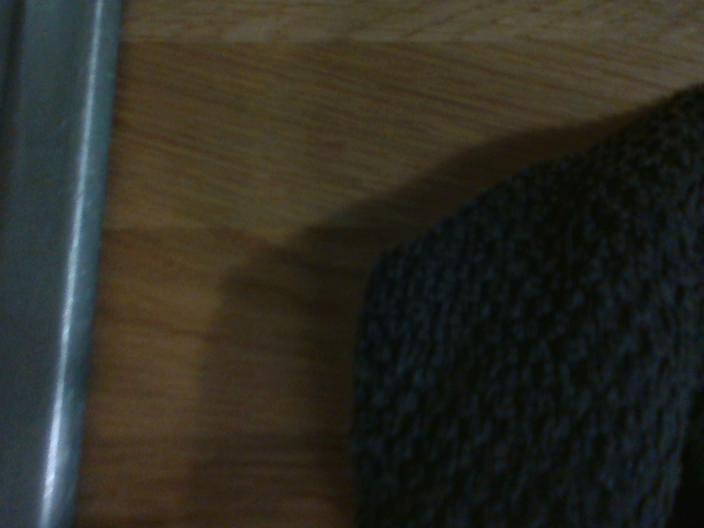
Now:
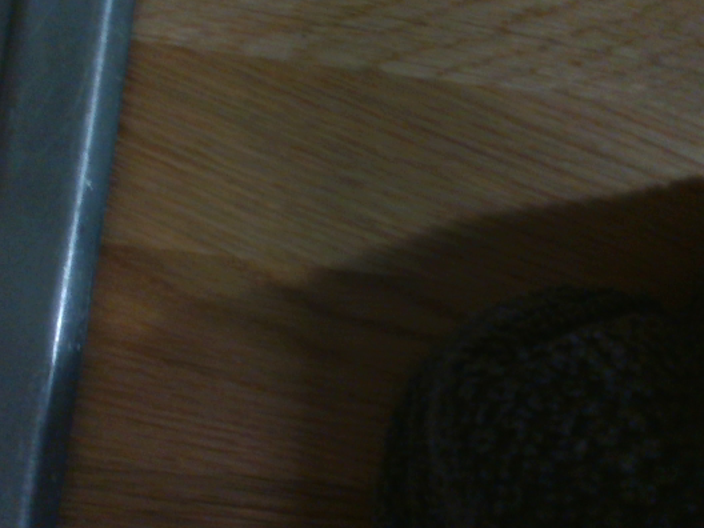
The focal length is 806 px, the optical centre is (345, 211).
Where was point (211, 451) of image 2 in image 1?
[221, 412]
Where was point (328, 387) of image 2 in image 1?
[328, 340]
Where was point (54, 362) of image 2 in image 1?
[66, 337]
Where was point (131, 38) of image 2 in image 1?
[120, 39]
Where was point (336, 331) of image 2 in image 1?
[331, 286]
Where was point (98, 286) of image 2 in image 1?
[104, 267]
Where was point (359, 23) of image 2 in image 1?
[325, 1]
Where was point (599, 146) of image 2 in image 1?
[568, 83]
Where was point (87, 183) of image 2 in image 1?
[87, 171]
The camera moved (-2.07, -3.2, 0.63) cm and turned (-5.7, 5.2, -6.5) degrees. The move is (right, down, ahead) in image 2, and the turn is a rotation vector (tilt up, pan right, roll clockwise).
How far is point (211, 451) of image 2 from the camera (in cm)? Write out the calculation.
Match in image 1: (221, 412)
Lens distortion: small
With the camera's turn undone = (221, 412) rotated by (5.7, -5.2, 6.5) degrees = (130, 312)
Shift in y = 312 - 451 = -139 px
Pixels from centre = 312 - 211 = 101 px
Depth = (focal length * move down - pixels from centre * move ahead) / shift = (806 * (-3.2) - 101 * 0.63) / (-139) = (-2579.2 - 63.63) / (-139) = -2642.83 / (-139) = 19.0 cm
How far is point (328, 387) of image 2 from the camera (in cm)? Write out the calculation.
Match in image 1: (328, 340)
Lens distortion: small
With the camera's turn undone = (328, 340) rotated by (5.7, -5.2, 6.5) degrees = (245, 253)
Shift in y = 253 - 387 = -134 px
Pixels from centre = 253 - 211 = 42 px
Depth = (focal length * move down - pixels from centre * move ahead) / shift = (806 * (-3.2) - 42 * 0.63) / (-134) = (-2579.2 - 26.46) / (-134) = -2605.66 / (-134) = 19.4 cm
